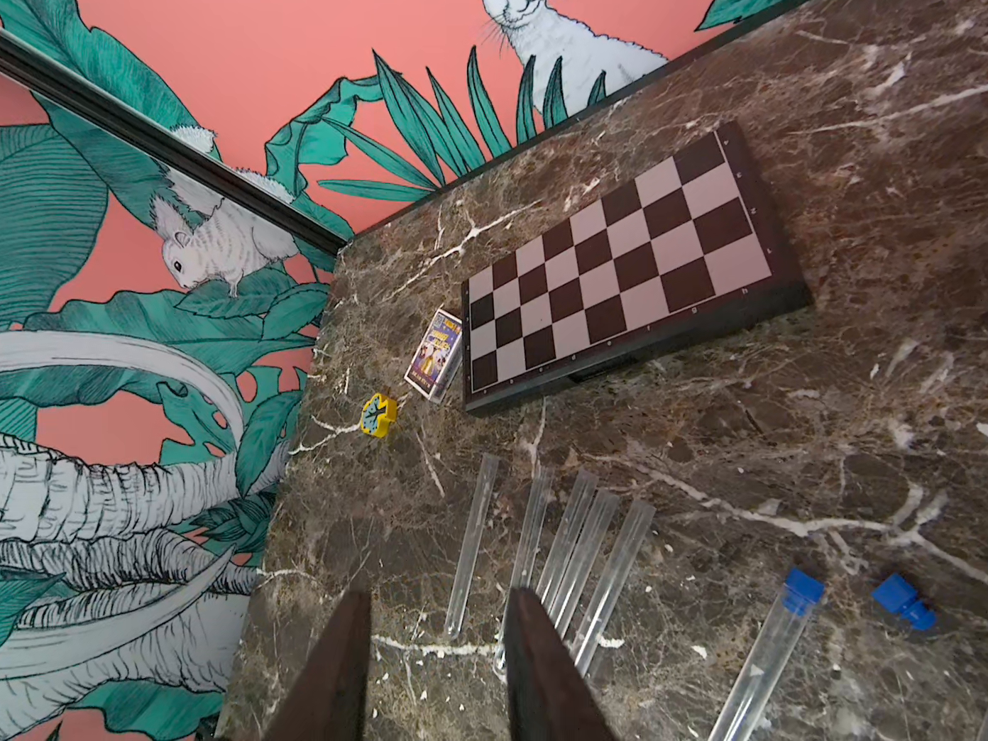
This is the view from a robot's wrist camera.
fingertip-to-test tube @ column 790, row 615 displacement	0.19 m right / 0.16 m down / 0.11 m forward
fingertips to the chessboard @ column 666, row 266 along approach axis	0.28 m
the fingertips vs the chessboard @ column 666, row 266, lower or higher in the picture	lower
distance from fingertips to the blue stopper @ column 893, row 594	0.27 m
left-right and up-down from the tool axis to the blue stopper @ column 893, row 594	0.22 m right / 0.12 m down
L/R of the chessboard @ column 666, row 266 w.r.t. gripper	right
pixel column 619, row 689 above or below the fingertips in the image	below
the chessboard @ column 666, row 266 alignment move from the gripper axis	0.17 m right / 0.03 m down
